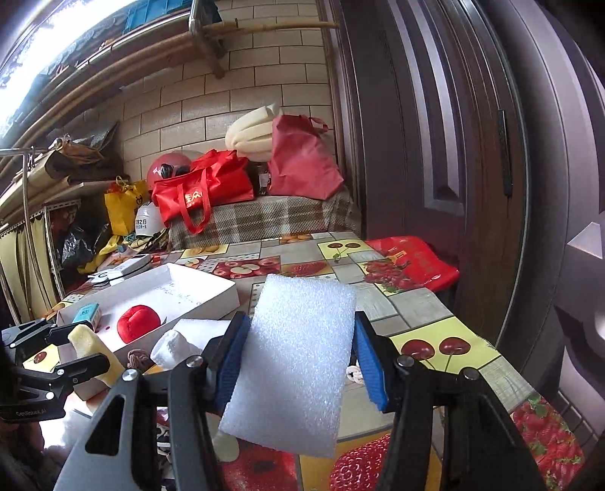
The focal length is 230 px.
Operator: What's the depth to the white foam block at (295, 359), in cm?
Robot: Approx. 10.0 centimeters.
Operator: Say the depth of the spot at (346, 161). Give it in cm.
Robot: Approx. 89.4 centimeters.
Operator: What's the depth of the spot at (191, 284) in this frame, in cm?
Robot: Approx. 43.8 centimeters.
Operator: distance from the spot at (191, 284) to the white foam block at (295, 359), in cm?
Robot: Approx. 40.2 centimeters.
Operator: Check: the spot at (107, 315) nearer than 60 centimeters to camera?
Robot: Yes.
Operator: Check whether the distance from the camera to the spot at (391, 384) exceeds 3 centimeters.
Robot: Yes.
